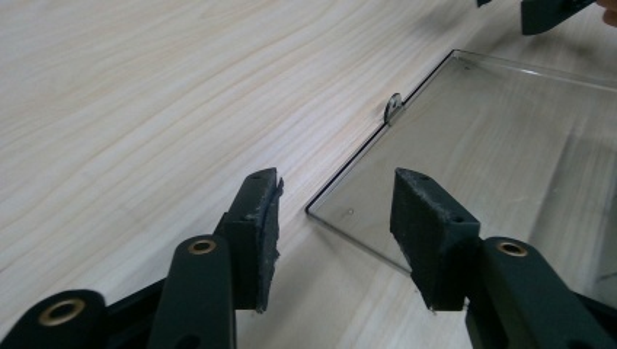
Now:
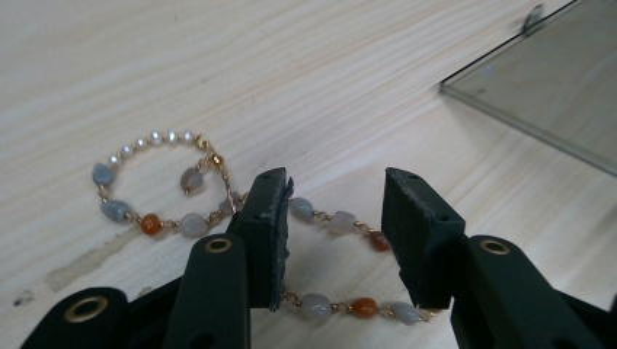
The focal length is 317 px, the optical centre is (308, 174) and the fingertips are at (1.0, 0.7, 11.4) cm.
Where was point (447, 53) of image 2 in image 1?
[314, 159]
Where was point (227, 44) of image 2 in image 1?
[33, 204]
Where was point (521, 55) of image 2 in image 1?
[388, 150]
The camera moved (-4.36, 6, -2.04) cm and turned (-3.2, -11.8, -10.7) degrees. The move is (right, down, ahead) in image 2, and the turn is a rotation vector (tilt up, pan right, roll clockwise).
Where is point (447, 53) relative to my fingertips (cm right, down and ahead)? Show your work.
In image 1: (314, 159)
Lens distortion: small
Without the rotation = (314, 159) rotated by (3.2, 11.8, 10.7) degrees = (385, 148)
Parallax in y = 148 - 53 = 95 px
Pixels from centre = 148 - 174 = -26 px
Depth = (focal length × move down - pixels from centre × move ahead) / parallax = (317 × 6 - (-26) × (-2.04)) / 95 = (1902 - 53.04) / 95 = 1848.96 / 95 = 19.5 cm
Right of the camera ≈ 8.6 cm
Down from the camera ≈ -7.6 cm
From the fingertips = (right, down, depth) - fingertips = (8.6, -7.6, 19.5) - (1.0, 0.7, 11.4) = (7.6, -8.3, 8.1) cm
Would closing now pinch that exact spot? no
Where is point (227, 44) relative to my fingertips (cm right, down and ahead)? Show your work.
In image 1: (33, 204)
Lens distortion: small
Without the rotation = (33, 204) rotated by (3.2, 11.8, 10.7) degrees = (132, 144)
Parallax in y = 144 - 44 = 100 px
Pixels from centre = 144 - 174 = -30 px
Depth = (focal length × move down - pixels from centre × move ahead) / parallax = (317 × 6 - (-30) × (-2.04)) / 100 = (1902 - 61.2) / 100 = 1840.8 / 100 = 18.4 cm
Right of the camera = (x - centre x) × depth / focal length = (227 - 308) × 18.4 / 317 = -4.7 cm
Down from the camera = (y - centre y) × depth / focal length = (44 - 174) × 18.4 / 317 = -7.5 cm
From the fingertips = (right, down, depth) - fingertips = (-4.7, -7.5, 18.4) - (1.0, 0.7, 11.4) = (-5.7, -8.2, 7.0) cm
Would closing now pinch that exact spot? no
